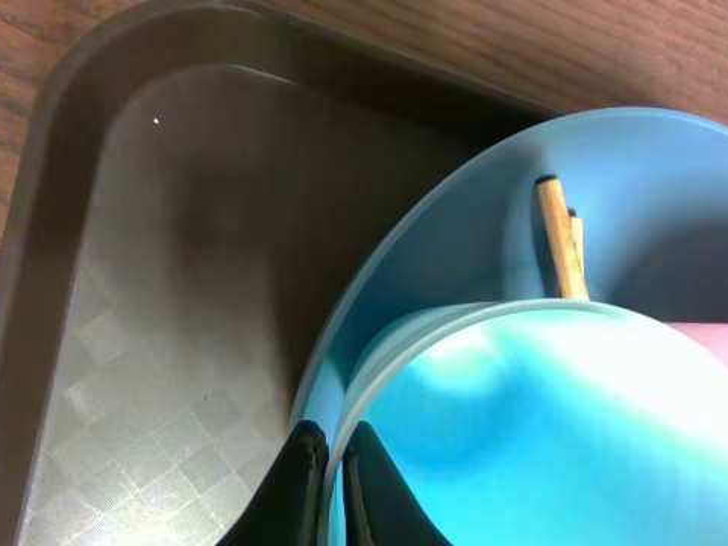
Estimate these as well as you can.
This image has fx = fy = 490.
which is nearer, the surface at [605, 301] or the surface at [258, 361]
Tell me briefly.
The surface at [258, 361] is in front.
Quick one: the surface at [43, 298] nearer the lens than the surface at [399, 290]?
yes
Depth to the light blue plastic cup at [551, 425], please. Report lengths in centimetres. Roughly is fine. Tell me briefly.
The depth is 14 cm.
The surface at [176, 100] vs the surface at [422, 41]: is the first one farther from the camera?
no
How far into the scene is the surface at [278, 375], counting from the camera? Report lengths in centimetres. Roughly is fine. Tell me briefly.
I'd estimate 15 cm.
